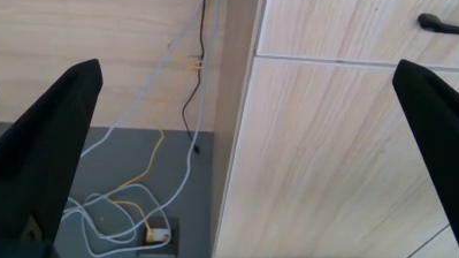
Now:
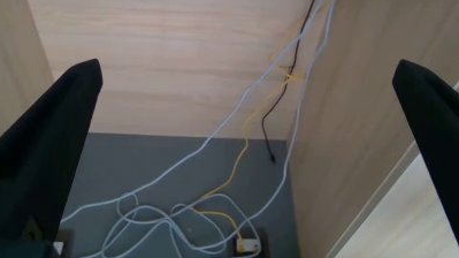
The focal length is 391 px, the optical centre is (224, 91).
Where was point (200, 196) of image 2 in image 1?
[117, 186]
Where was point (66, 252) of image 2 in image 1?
out of view
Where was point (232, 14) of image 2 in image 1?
[131, 2]
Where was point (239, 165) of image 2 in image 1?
[161, 156]
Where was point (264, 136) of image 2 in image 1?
[184, 127]
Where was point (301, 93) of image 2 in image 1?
[216, 84]
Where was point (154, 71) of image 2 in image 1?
[66, 60]
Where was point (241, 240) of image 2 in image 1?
[150, 229]
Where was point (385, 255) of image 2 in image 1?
[267, 243]
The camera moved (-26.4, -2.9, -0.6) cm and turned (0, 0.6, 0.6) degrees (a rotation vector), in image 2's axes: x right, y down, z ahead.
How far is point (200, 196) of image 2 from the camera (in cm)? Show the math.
Same point in image 1: (117, 186)
Lens distortion: small
Without the rotation = (117, 186) rotated by (0, -0.6, -0.6) degrees = (114, 187)
Parallax in x = 114 - 200 = -86 px
Pixels from centre = 114 - 224 = -110 px
Depth = (focal length * move right - pixels from centre * move ahead) / parallax = (391 * (-26.4) - (-110) * (-0.6)) / (-86) = (-10322.4 - 66) / (-86) = -10388.4 / (-86) = 120.8 cm
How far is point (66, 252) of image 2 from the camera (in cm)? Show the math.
Same point in image 1: out of view, so can't triangulate
Depth: about 108.5 cm
